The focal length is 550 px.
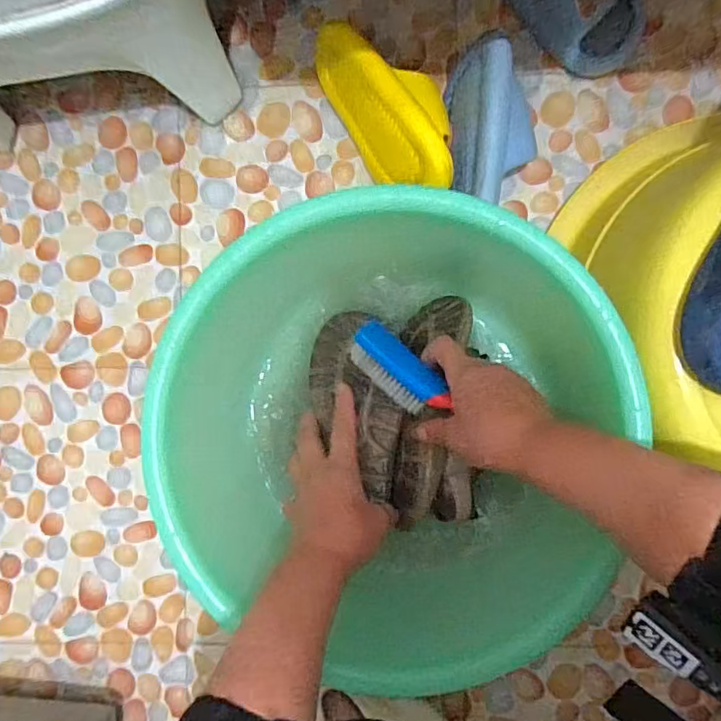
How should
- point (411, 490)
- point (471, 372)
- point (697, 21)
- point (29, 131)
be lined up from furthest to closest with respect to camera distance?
point (29, 131) > point (697, 21) > point (411, 490) > point (471, 372)

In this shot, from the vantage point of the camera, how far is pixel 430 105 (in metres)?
0.524

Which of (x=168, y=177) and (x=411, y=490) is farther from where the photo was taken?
(x=168, y=177)

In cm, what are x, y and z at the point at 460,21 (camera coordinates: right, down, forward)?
(10.5, -35.5, 58.3)

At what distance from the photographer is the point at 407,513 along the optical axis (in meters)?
0.499

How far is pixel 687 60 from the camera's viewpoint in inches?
22.10

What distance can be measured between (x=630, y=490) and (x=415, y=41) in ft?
1.663

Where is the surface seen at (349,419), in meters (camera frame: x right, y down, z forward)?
(-0.009, 0.051, 0.477)

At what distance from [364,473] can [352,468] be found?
5.2 cm

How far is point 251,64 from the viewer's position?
60.8 centimetres

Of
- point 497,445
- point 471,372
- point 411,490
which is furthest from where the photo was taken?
point 411,490

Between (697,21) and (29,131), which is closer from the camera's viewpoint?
(697,21)

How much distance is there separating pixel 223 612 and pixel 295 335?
264 millimetres

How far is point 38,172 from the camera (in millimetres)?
624

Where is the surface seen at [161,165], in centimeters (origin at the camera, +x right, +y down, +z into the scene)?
(-21.7, -21.3, 61.5)

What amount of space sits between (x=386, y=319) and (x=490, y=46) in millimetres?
266

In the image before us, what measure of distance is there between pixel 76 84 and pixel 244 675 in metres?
0.621

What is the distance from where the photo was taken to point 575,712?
1.861 feet

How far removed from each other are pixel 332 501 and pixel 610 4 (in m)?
0.534

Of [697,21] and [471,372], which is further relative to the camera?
[697,21]

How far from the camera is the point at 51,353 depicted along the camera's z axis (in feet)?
2.018

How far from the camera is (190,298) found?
17.76 inches

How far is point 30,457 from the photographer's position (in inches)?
24.10
